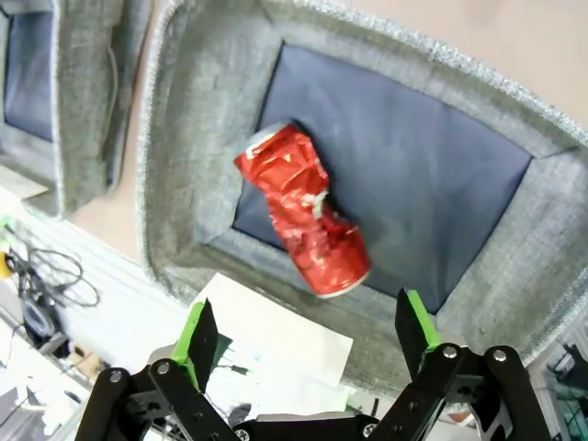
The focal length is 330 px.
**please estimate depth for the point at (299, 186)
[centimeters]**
22.2 cm

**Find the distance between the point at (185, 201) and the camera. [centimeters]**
26.8 cm

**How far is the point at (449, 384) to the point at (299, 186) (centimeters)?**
16.3 cm

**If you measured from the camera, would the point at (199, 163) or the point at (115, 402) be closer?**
the point at (115, 402)

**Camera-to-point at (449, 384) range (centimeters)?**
8.3 cm

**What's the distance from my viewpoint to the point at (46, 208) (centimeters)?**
26.5 cm

